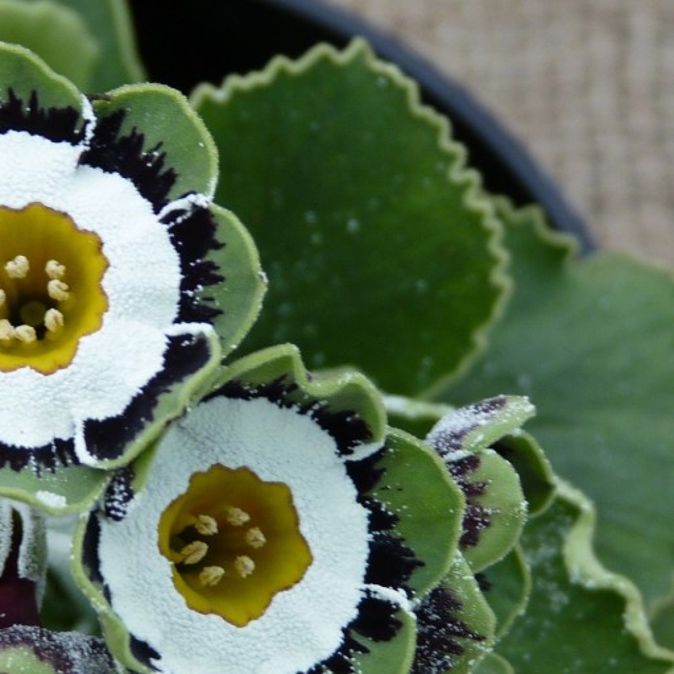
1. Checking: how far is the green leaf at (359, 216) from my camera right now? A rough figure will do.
6 inches.
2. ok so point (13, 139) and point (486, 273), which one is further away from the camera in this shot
Point (486, 273).
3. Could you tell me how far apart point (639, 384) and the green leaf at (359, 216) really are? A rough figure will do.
1 inch.
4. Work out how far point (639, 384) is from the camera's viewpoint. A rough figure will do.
6 inches.
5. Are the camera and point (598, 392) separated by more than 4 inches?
Yes.
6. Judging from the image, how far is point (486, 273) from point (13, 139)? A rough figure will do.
2 inches.
